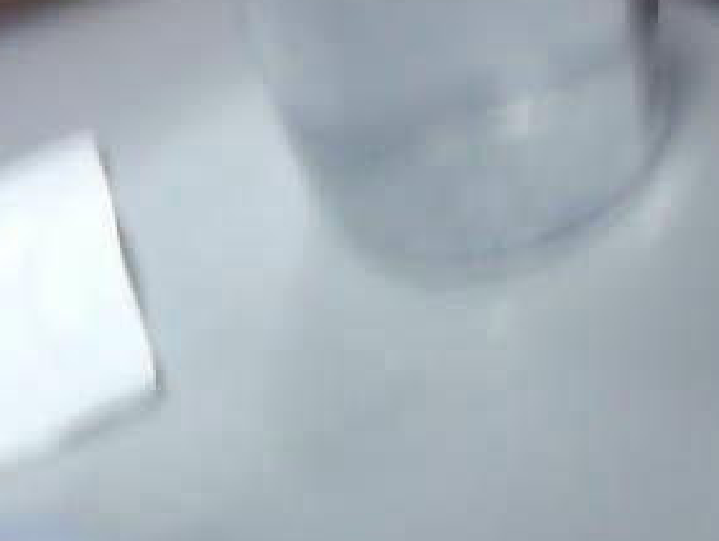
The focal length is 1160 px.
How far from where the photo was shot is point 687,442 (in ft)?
0.675

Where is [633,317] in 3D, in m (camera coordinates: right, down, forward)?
(0.055, 0.009, 0.230)

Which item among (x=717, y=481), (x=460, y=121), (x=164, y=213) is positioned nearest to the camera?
(x=717, y=481)

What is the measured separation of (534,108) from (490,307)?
4.3cm

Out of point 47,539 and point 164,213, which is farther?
point 164,213

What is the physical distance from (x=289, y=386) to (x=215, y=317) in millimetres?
31

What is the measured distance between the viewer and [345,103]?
225 millimetres

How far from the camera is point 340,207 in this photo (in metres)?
0.254

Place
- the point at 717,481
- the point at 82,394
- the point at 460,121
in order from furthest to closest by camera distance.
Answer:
the point at 82,394 → the point at 460,121 → the point at 717,481

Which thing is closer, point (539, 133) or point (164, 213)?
point (539, 133)

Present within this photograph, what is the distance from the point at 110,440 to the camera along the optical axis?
0.804ft

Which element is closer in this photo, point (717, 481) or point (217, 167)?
point (717, 481)

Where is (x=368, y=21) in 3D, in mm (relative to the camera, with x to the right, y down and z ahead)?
(2, -44, 211)

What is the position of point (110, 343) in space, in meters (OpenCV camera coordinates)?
(-0.056, 0.017, 0.266)

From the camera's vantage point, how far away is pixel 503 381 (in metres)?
0.227

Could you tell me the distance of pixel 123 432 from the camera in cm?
24.6

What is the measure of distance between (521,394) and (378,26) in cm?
7.4

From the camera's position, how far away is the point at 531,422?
0.716 ft

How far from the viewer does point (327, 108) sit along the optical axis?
0.750ft

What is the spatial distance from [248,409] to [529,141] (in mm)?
79

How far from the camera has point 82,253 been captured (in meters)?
0.292

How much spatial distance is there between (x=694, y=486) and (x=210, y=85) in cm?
18.8

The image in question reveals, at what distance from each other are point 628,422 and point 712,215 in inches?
2.21
